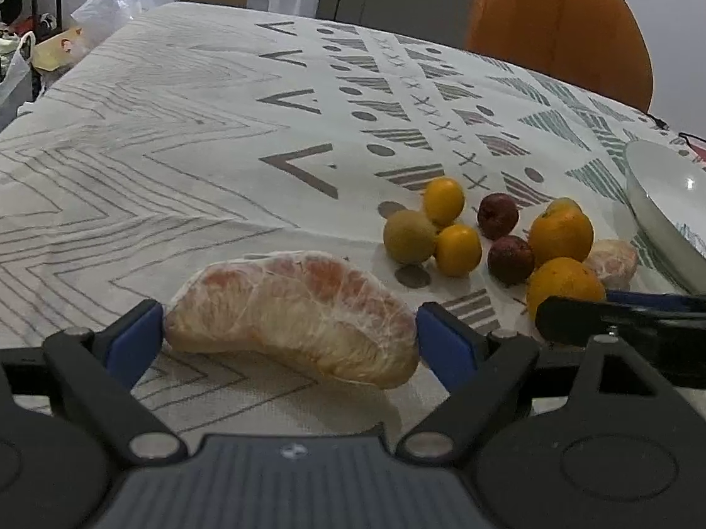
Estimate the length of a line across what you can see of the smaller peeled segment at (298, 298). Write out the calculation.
Physical size ≈ 3.7 cm
Endpoints: (287, 362), (307, 252)
Apparent size = √((307 - 287)² + (362 - 252)²) = 112 px
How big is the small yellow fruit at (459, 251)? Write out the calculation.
Physical size ≈ 2.5 cm
Endpoints: (459, 224), (459, 277)
Apparent size = 277 - 224 = 53 px
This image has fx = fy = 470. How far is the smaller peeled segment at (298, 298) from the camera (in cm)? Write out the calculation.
Depth = focal length × physical size / apparent size = 470 × 3.7 / 112 = 15.5 cm
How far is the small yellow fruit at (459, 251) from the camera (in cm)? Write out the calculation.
Depth = focal length × physical size / apparent size = 470 × 2.5 / 53 = 22.2 cm
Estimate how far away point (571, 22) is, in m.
0.75
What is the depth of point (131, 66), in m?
0.33
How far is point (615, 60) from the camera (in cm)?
74.8
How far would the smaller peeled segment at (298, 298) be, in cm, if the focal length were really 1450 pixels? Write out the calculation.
Depth = focal length × physical size / apparent size = 1450 × 3.7 / 112 = 47.9 cm
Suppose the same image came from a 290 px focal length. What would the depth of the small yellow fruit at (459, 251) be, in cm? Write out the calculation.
Depth = focal length × physical size / apparent size = 290 × 2.5 / 53 = 13.7 cm
